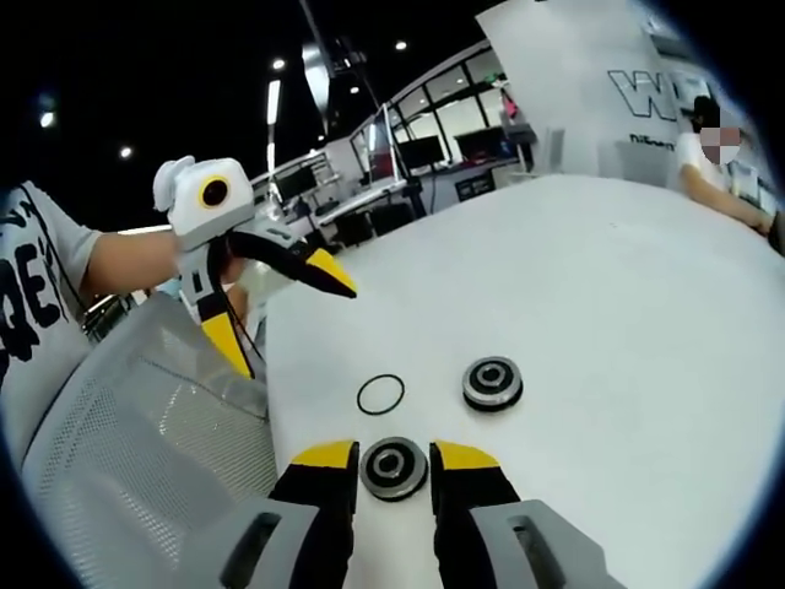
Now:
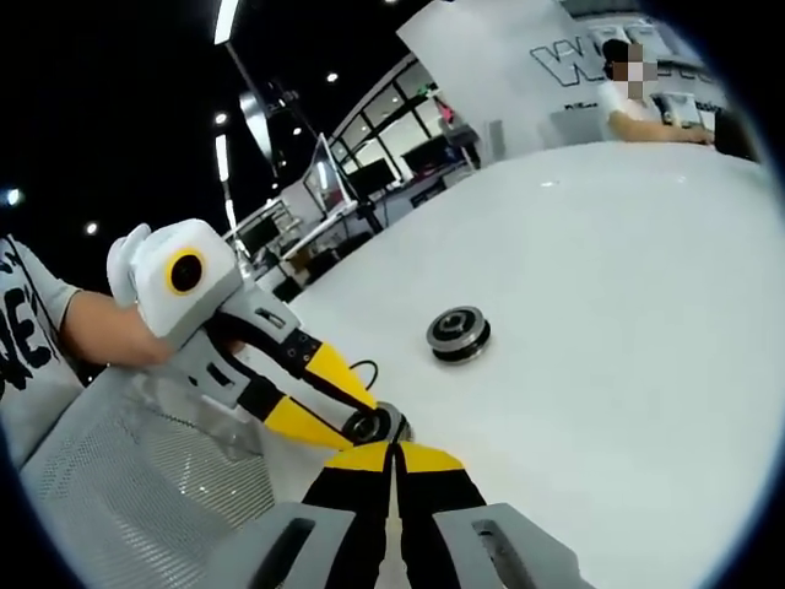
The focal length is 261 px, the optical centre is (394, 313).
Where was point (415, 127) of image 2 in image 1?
[474, 111]
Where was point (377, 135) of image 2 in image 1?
[434, 110]
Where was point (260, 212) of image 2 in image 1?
[301, 161]
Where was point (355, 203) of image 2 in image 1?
[403, 182]
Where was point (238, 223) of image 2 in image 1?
[276, 167]
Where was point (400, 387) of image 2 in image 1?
[429, 423]
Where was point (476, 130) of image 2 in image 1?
[536, 132]
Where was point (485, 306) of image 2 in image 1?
[522, 356]
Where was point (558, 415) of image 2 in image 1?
[557, 494]
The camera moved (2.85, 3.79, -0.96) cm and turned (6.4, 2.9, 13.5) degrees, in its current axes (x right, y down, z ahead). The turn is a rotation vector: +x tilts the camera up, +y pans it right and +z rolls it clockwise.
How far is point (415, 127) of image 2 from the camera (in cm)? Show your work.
In image 1: (474, 111)
Lens distortion: too large to triangulate
Estimated depth ≈ 298.3 cm
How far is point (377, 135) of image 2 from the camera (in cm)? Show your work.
In image 1: (434, 110)
Lens distortion: too large to triangulate
Estimated depth ≈ 346.9 cm
